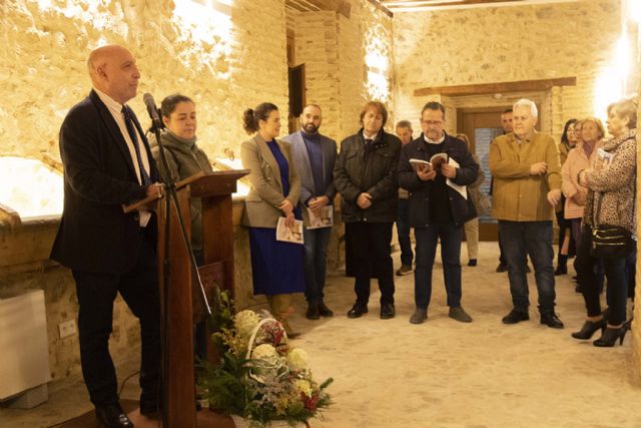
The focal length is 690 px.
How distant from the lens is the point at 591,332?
14.1 feet

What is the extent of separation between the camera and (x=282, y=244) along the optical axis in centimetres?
457

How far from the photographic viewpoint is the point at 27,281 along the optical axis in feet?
11.4

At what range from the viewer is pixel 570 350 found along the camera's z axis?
4102mm

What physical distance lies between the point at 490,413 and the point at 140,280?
1668 millimetres

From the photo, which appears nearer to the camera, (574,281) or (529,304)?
(529,304)

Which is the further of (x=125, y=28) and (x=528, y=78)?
(x=528, y=78)

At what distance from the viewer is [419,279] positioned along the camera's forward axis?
491 centimetres

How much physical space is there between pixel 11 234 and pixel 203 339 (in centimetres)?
108

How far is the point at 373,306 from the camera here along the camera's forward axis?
546cm

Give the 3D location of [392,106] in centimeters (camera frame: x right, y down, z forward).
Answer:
(104, -156, 1001)

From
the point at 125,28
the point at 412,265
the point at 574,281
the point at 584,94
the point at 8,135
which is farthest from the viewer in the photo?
the point at 584,94

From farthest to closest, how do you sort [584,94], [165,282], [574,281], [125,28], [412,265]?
[584,94] → [412,265] → [574,281] → [125,28] → [165,282]

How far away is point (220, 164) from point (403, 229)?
272cm

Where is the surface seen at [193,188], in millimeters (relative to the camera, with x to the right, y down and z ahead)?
(-490, -97, 2654)

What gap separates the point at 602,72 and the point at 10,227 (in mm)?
8428

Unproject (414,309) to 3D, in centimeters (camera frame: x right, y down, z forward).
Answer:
(73, 74, 535)

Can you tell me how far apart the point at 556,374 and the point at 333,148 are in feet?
7.78

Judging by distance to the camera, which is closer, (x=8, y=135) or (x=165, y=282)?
(x=165, y=282)

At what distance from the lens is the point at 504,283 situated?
6.29m

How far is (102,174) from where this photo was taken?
267cm

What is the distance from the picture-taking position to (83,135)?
2.70 metres

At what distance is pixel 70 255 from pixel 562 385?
8.06 ft
